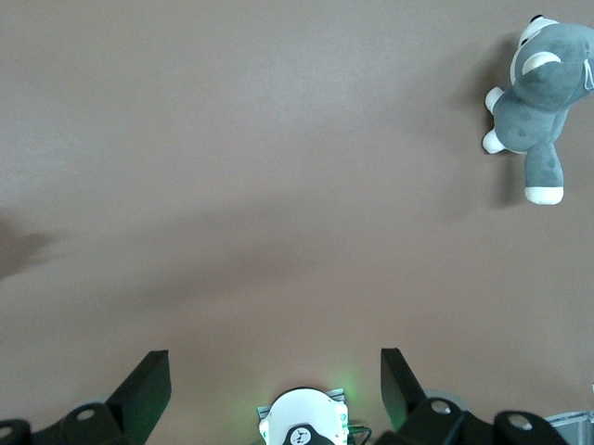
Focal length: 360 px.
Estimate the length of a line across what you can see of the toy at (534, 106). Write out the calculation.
Physical size ≈ 12.0 cm
Opposite edges: (488, 93), (566, 116)
Size in the image = √((566 - 488)² + (116 - 93)²) = 81 px
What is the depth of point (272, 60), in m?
0.581
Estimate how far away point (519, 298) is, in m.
0.710
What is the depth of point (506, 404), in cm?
77.1
